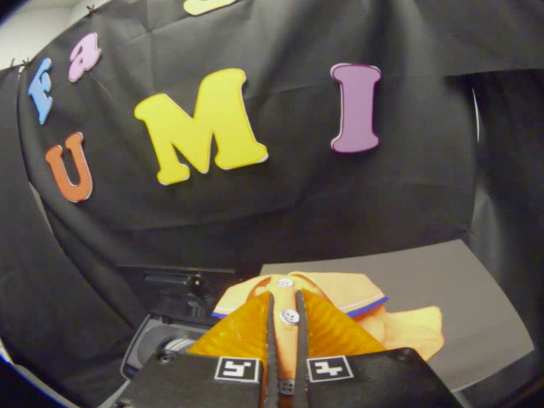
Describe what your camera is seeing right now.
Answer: My orange gripper fingers are in front of a light orange item with white buttons on a grey surface, with colourful letters on a black cloth behind.
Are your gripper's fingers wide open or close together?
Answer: Close together
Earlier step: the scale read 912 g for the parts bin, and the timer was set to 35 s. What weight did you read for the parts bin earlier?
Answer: 912 g
I need to know which is nearer the camera, the point @ 155,347 or the small square black-and-white marker @ 236,368.
Answer: the small square black-and-white marker
The spot at 421,133 is how far from the camera (meters)?
Answer: 0.530 m
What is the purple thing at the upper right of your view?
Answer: It is a purple letter I on the black cloth.
